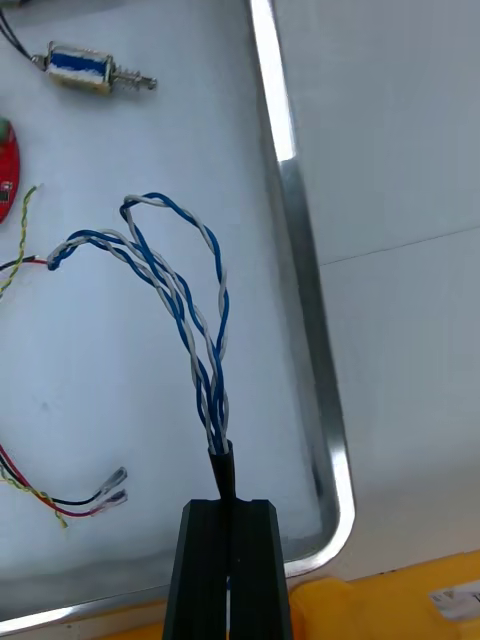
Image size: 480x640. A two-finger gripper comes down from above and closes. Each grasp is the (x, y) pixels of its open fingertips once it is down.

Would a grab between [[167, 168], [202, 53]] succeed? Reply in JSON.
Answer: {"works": false, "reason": "misses"}

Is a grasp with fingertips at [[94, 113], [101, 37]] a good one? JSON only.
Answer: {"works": true}

